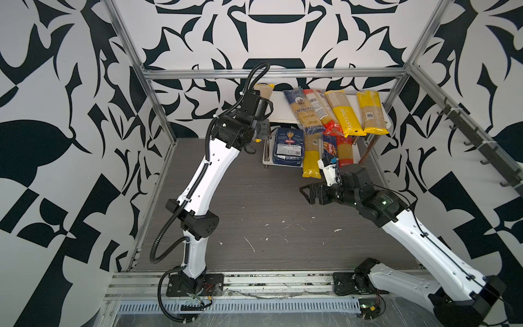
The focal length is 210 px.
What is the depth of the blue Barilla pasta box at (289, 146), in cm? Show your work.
Real size ~ 15.3 cm
Opposite edges: (273, 145), (305, 148)
Size in pixels = sqrt((305 - 273)**2 + (148 - 145)**2) = 32 px
Distance = focal length * real size / size in pixels = 210 * 15.3 / 32 = 100.4 cm
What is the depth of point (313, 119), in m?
0.776
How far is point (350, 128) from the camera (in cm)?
74.3
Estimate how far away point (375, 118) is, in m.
0.771
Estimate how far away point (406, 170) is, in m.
0.959
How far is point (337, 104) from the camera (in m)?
0.841
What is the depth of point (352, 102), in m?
0.898
